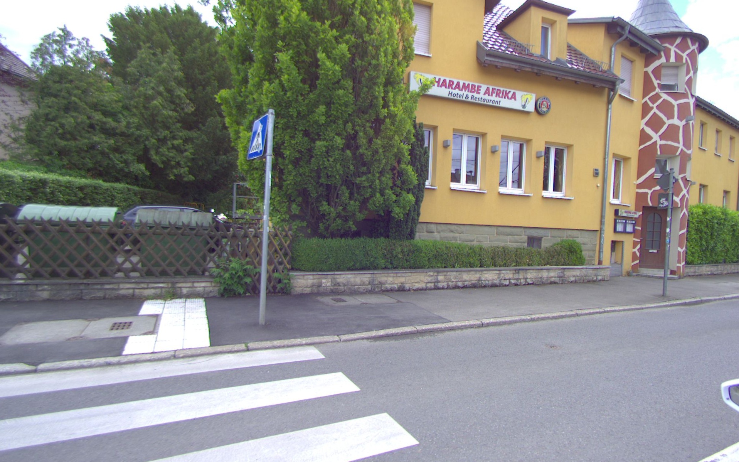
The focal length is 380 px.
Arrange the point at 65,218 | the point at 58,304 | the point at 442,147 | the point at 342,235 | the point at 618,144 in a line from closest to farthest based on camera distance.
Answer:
1. the point at 58,304
2. the point at 65,218
3. the point at 342,235
4. the point at 442,147
5. the point at 618,144

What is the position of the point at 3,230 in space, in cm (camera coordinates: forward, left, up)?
(608, 582, 2)

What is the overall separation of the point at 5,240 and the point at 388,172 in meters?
6.45

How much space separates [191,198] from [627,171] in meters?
21.0

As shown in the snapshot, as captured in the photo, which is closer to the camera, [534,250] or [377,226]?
[377,226]

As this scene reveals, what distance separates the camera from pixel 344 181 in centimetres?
832

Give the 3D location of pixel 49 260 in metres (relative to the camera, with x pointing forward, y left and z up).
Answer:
(5.97, 5.01, -0.44)

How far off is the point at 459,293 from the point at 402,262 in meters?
1.45

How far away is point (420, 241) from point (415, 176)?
4.87ft

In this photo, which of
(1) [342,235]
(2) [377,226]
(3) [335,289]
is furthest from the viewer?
(2) [377,226]

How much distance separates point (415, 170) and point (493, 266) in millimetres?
3219

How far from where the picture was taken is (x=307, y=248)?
765 cm

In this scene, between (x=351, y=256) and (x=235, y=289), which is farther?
(x=351, y=256)

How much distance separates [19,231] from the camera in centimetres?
568

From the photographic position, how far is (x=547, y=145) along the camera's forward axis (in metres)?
12.0

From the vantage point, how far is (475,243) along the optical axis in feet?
33.3

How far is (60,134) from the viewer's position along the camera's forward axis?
1571cm

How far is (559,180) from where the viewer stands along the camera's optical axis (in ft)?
39.9

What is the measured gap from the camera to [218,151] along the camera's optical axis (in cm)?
2245

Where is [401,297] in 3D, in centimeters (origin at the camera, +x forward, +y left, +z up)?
(748, -64, -125)

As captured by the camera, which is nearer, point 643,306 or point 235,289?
point 235,289

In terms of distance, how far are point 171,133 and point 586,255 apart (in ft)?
64.8

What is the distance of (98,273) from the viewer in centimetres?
618
